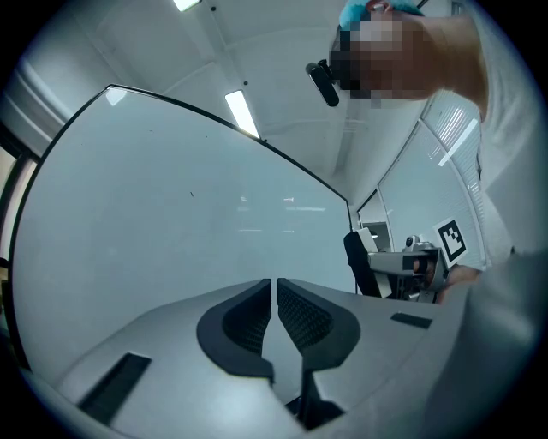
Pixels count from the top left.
For my depth test, please say which of point [318, 142] and point [211, 288] is the farther object.
(1) point [211, 288] (2) point [318, 142]
2
For my depth test, please say which of point [349, 114] and point [252, 251] is the farther object.
(1) point [252, 251] (2) point [349, 114]
2
the depth at point [184, 135]?
(1) 39 cm (2) 22 cm
2
I'm wondering how far point [349, 114] is from point [211, 288].
(1) 383 cm (2) 255 cm
2
Depth estimate for point [179, 165], please.
(1) 62 cm (2) 106 cm (3) 21 cm (4) 36 cm
3
What depth does the camera see point [188, 226] at?
(1) 20 cm (2) 40 cm
1
So how far is point [184, 135] from point [318, 142]?
(1) 244 cm (2) 470 cm (3) 905 cm
1
